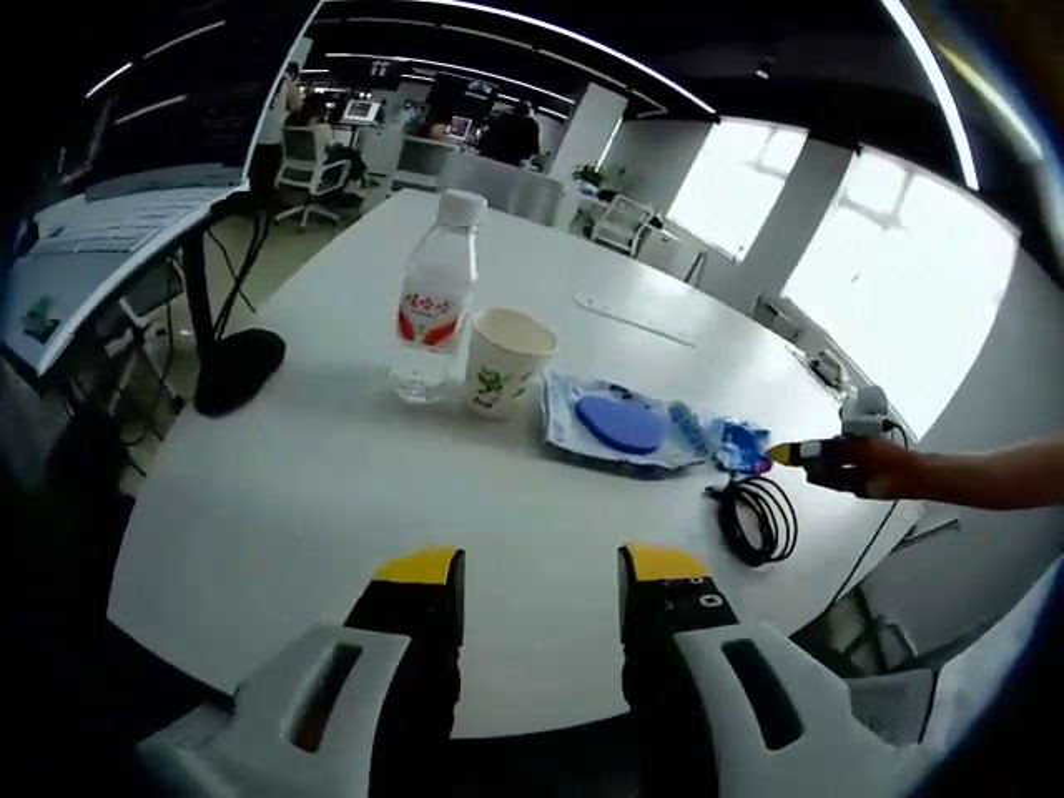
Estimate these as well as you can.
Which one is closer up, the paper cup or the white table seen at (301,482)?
white table
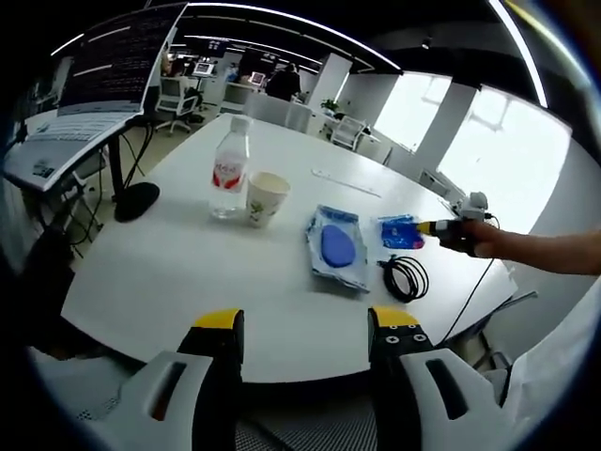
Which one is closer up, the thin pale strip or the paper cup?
paper cup
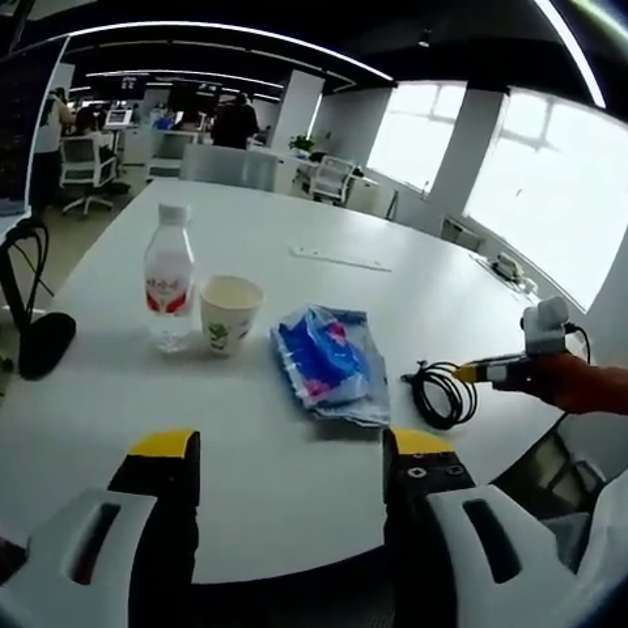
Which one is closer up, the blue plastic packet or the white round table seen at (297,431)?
white round table
